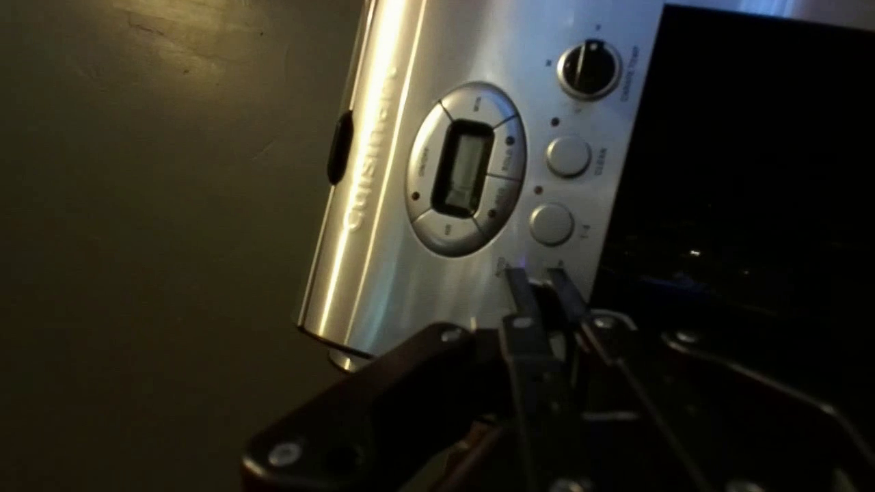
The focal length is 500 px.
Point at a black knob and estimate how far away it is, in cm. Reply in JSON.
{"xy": [589, 68], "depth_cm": 16.7}
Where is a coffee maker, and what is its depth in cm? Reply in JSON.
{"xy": [404, 272], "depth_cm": 18.4}
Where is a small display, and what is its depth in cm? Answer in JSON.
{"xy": [467, 169], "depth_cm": 18.2}
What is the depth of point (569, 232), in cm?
16.9
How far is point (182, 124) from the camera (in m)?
0.503
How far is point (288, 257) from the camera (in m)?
0.473
